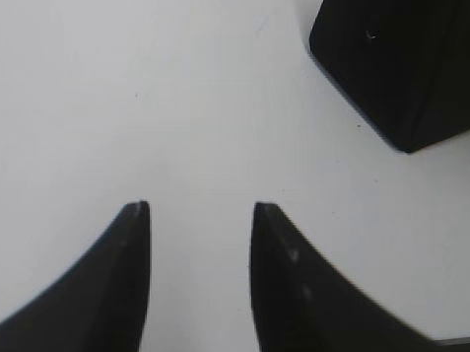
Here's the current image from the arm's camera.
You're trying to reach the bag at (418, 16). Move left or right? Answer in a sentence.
I'd say right.
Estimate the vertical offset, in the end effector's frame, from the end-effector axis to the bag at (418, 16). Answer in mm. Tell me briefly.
Just 10 millimetres up.
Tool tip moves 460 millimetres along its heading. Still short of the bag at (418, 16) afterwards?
No
